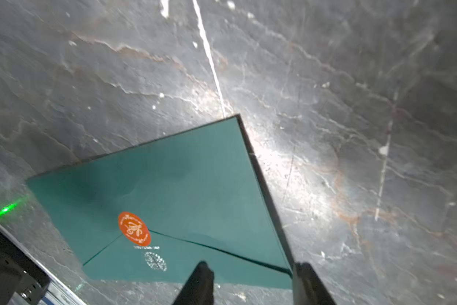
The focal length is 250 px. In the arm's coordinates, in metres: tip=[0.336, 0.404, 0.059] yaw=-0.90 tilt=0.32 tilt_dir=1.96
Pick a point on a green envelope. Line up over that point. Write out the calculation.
Green envelope: at (168, 204)
Where the gripper would land: (282, 203)
Error right in the picture ≈ -0.077 m
Error up in the picture ≈ -0.020 m
Picture right, in the arm's axes = (cos(yaw), sin(yaw)) = (cos(-0.90), sin(-0.90)) = (0.622, -0.783)
Picture up, in the arm's axes = (-sin(yaw), cos(yaw)) = (0.783, 0.622)
Move = error right × picture right + error up × picture up = -0.077 × (0.622, -0.783) + (-0.020) × (0.783, 0.622) = (-0.064, 0.048) m
Target = tip + move = (0.336, 0.404) + (-0.064, 0.048) = (0.272, 0.452) m
Length of the move = √((-0.064)² + 0.048²) = 0.080 m
Already lined up (within 0.02 m)? 0.080 ≥ 0.02, so no
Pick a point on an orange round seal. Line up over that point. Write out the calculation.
Orange round seal: at (134, 229)
Where the gripper would land: (282, 203)
Error right in the picture ≈ -0.113 m
Error up in the picture ≈ -0.051 m
Picture right, in the arm's axes = (cos(yaw), sin(yaw)) = (cos(-0.90), sin(-0.90)) = (0.622, -0.783)
Picture up, in the arm's axes = (-sin(yaw), cos(yaw)) = (0.783, 0.622)
Move = error right × picture right + error up × picture up = -0.113 × (0.622, -0.783) + (-0.051) × (0.783, 0.622) = (-0.110, 0.057) m
Target = tip + move = (0.336, 0.404) + (-0.110, 0.057) = (0.226, 0.461) m
Length of the move = √((-0.110)² + 0.057²) = 0.124 m
Already lined up (within 0.02 m)? 0.124 ≥ 0.02, so no
